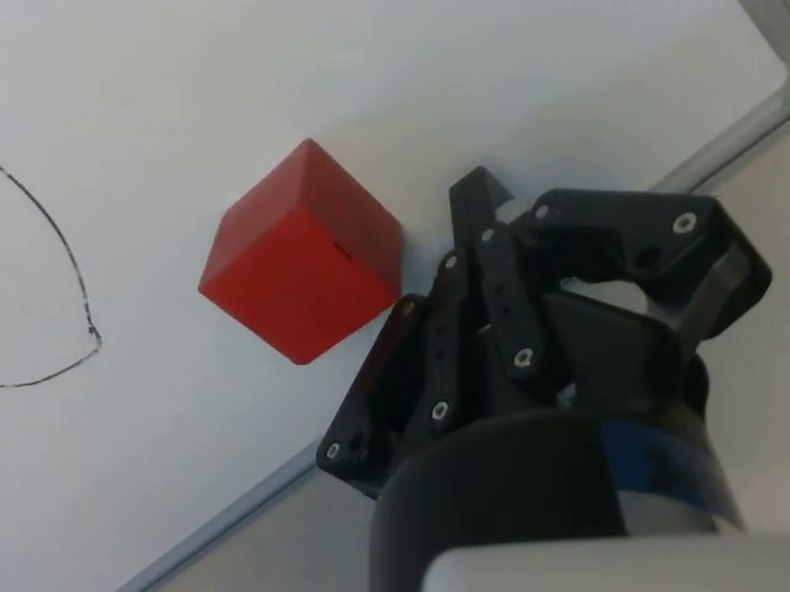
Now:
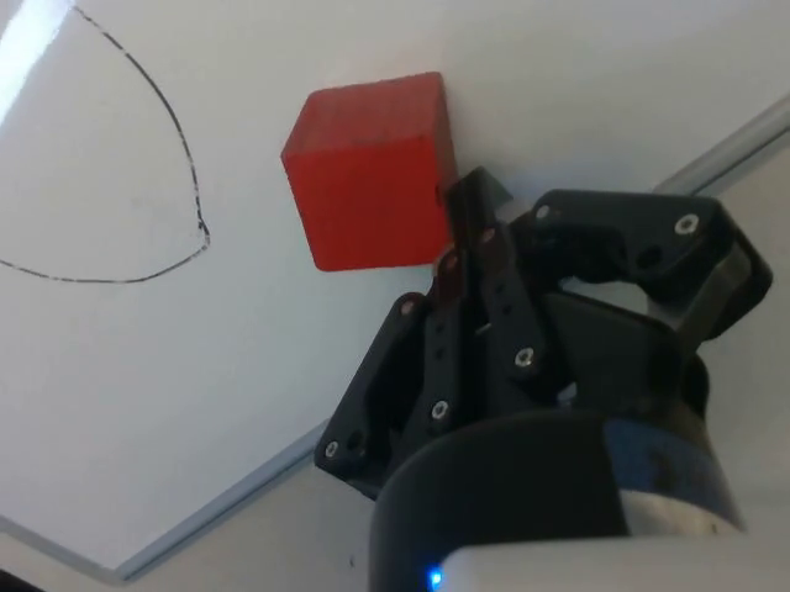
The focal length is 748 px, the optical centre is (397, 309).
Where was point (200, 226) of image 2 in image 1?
[91, 330]
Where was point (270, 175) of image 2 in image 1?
[159, 282]
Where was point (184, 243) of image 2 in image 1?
[74, 348]
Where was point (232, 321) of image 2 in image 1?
[129, 416]
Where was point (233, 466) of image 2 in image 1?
[138, 553]
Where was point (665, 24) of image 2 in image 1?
[515, 148]
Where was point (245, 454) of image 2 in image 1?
[149, 541]
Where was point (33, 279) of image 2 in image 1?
out of view
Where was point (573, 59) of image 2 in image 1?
[436, 178]
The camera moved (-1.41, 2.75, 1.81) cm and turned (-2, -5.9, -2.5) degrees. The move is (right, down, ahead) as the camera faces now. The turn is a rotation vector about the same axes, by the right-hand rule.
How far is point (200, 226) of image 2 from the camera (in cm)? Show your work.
In image 1: (91, 330)
Lens distortion: small
Corrected for the turn = (91, 330) rotated by (2, 5.9, 2.5) degrees = (178, 292)
Parallax in y = 292 - 226 = 66 px
Pixels from centre = 292 - 309 = -17 px
Depth = (focal length * move down - pixels from centre * move ahead) / parallax = (748 * 2.75 - (-17) * 1.81) / 66 = (2057 - (-30.77)) / 66 = 2087.77 / 66 = 31.6 cm
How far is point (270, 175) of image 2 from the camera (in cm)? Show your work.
In image 1: (159, 282)
Lens distortion: small
Corrected for the turn = (159, 282) rotated by (2, 5.9, 2.5) degrees = (243, 248)
Parallax in y = 248 - 175 = 73 px
Pixels from centre = 248 - 309 = -61 px
Depth = (focal length * move down - pixels from centre * move ahead) / parallax = (748 * 2.75 - (-61) * 1.81) / 73 = (2057 - (-110.41)) / 73 = 2167.41 / 73 = 29.7 cm
